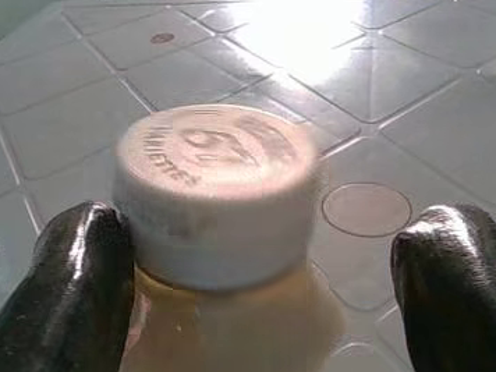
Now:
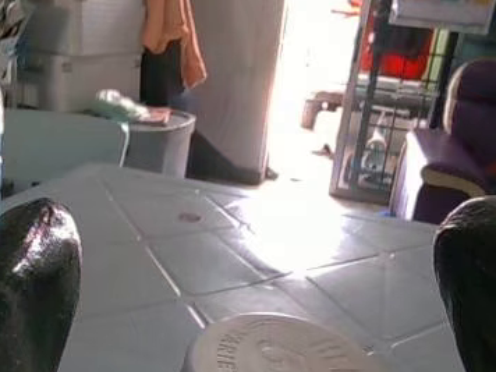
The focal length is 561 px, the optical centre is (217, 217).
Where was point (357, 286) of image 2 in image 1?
[342, 73]
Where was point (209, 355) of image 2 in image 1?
moved
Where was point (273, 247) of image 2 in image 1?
[253, 50]
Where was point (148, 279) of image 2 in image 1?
[127, 112]
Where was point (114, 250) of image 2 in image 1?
[90, 89]
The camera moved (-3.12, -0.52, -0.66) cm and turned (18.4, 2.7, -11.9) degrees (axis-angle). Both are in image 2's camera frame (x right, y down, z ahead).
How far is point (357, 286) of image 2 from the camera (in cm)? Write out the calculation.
In image 1: (342, 73)
Lens distortion: small
Without the rotation = (342, 73) rotated by (-18.4, -2.7, 11.9) degrees = (320, 281)
Disparity in x = 320 - 357 = -37 px
Pixels from centre = 320 - 217 = 103 px
Depth = (focal length * move right - pixels from centre * move ahead) / disparity = (561 * (-3.12) - 103 * (-0.66)) / (-37) = (-1750.32 - (-67.98)) / (-37) = -1682.34 / (-37) = 45.5 cm
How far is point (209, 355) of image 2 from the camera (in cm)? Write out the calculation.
In image 1: it moved, so can't triangulate
Depth by eye ≈ 8.4 cm
